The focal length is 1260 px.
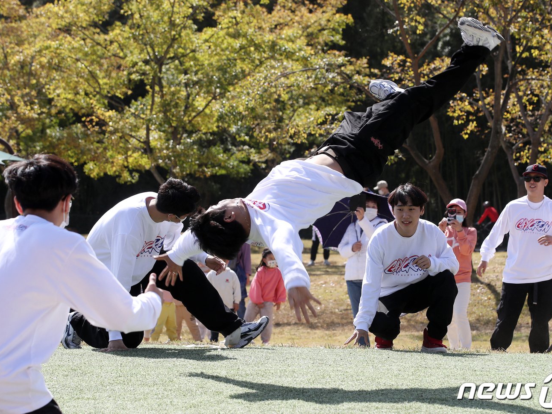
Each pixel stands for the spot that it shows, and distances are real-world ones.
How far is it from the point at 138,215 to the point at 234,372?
2.15m

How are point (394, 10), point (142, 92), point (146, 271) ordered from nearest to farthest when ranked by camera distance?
point (146, 271) → point (394, 10) → point (142, 92)

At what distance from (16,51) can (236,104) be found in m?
11.1

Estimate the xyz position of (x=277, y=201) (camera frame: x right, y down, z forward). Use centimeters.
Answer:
(1, -4, 809)

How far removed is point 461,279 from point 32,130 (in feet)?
84.6

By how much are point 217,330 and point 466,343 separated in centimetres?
428

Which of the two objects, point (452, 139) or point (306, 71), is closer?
point (306, 71)

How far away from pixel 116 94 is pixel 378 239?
79.5 feet

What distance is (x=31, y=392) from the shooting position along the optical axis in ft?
15.0

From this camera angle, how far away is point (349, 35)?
4699 centimetres

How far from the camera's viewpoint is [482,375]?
7712mm

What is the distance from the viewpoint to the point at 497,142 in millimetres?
23915

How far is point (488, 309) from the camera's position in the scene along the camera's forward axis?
21.7 meters

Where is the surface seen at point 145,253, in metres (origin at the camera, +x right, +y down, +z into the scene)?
(-1.06, 0.38, 10.29)

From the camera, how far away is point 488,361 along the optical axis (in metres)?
8.90

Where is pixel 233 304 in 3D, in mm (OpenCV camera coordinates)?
(-529, 1231, 15909)

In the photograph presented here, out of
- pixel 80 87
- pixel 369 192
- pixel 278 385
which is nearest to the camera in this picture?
pixel 278 385

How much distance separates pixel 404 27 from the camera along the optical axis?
1002 inches

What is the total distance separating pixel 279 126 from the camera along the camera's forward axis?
33563 mm

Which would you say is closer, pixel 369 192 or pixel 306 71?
pixel 369 192

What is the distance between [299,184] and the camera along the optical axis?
8460 millimetres

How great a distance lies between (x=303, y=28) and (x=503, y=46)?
13.0 meters

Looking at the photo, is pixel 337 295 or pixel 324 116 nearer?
pixel 337 295
